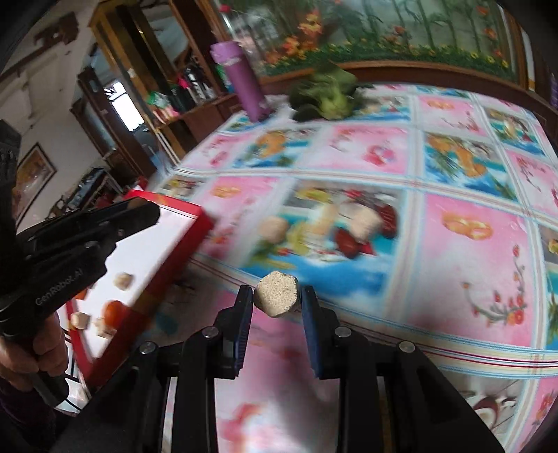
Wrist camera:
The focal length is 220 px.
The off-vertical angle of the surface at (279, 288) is 83°.
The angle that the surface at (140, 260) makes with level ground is 3°.
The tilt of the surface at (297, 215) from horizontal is 0°.
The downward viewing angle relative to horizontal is 44°.
